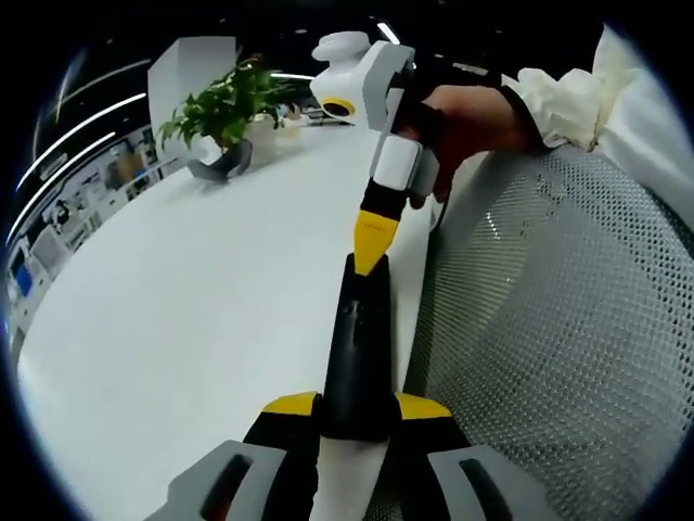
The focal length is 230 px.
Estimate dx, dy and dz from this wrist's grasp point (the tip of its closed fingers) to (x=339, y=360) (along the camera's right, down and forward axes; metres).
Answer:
(-0.008, -0.007, -0.007)

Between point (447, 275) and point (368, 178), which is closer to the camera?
point (447, 275)

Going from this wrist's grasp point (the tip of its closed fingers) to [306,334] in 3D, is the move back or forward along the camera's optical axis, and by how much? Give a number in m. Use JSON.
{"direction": "forward", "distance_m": 0.035}

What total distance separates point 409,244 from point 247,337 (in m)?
0.179

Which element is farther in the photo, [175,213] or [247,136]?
[247,136]

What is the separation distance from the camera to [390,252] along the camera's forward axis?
0.227m

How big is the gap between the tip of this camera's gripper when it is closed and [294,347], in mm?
51

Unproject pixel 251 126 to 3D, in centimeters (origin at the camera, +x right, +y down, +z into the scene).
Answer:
(-27.2, -38.6, 43.4)

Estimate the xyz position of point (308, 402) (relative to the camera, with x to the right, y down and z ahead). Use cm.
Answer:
(-2.3, 5.6, 9.2)

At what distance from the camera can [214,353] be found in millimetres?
143

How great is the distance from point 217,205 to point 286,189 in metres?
0.133

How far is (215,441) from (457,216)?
27.6 cm

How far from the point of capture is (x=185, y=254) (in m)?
0.237

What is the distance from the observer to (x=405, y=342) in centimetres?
15.4

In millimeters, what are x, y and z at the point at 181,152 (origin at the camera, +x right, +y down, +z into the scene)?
(-1564, -1123, 1321)

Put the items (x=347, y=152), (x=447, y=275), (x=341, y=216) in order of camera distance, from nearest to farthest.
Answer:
(x=447, y=275) < (x=341, y=216) < (x=347, y=152)

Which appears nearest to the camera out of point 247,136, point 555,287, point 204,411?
point 555,287

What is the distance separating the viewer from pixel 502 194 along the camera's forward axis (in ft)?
0.502

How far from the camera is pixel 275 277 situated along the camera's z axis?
203mm

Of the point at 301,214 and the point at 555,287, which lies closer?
the point at 555,287

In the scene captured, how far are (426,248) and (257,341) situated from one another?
184 mm

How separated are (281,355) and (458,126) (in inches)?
8.36

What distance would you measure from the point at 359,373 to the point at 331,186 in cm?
32.9

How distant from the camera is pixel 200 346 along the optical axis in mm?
146

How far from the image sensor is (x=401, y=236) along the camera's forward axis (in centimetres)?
24.9

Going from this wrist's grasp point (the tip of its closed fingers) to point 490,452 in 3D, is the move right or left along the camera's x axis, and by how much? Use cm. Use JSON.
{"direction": "right", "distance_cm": 4.4}

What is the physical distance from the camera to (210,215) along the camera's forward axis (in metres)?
0.312
